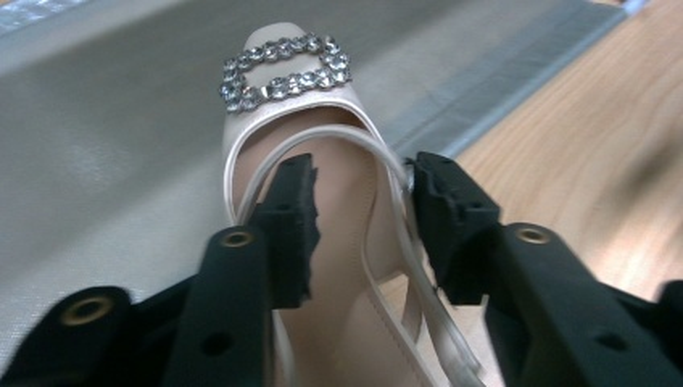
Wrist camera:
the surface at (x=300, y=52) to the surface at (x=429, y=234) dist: 8.6 cm.
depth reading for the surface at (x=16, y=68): 21.7 cm.
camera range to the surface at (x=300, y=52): 13.5 cm.
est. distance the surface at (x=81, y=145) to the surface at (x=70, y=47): 8.1 cm.
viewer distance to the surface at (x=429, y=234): 9.8 cm.
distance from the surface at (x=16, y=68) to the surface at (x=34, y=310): 15.7 cm.
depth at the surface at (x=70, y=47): 22.6 cm.
